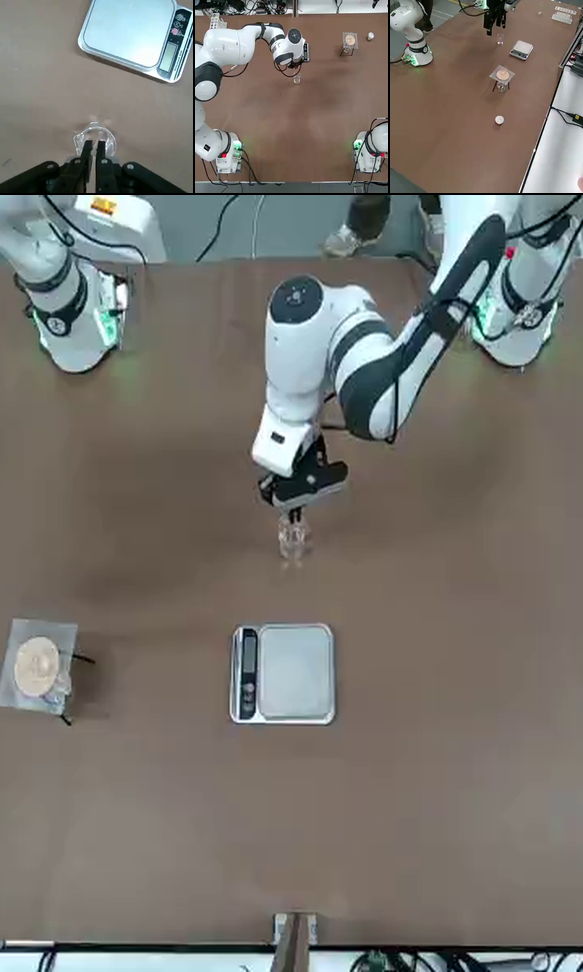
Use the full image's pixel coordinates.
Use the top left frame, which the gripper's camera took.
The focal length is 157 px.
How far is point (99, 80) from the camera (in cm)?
29.9
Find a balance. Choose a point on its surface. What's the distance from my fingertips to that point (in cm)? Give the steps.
Where the fingertips would meet: pixel (95, 149), depth ≈ 15.6 cm
Balance: pixel (129, 32), depth ≈ 27.0 cm
Forward = object depth - fingertip depth = 27.0 - 15.6 = 11.4 cm
Right of the fingertips ≈ 5.3 cm
Down from the fingertips ≈ -16.6 cm
Straight-line distance = sqrt(forward^2 + right^2 + down^2) = sqrt(11.4^2 + 5.3^2 + (-16.6)^2) = 20.8 cm
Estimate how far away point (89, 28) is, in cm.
26.5
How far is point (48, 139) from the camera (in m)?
0.292
